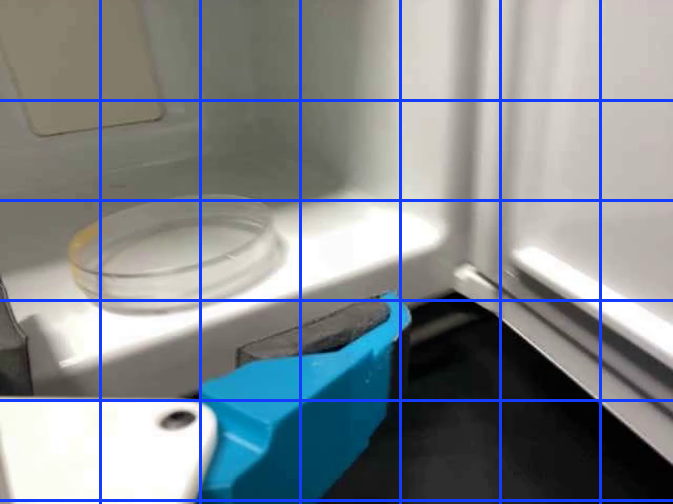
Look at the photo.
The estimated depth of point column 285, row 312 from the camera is 24.0cm.
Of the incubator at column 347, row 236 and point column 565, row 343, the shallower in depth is point column 565, row 343.
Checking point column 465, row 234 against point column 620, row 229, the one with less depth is point column 620, row 229.
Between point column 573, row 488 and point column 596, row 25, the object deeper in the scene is point column 573, row 488.
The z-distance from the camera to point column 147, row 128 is 45.8cm.
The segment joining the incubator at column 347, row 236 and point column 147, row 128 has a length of 26.8cm.
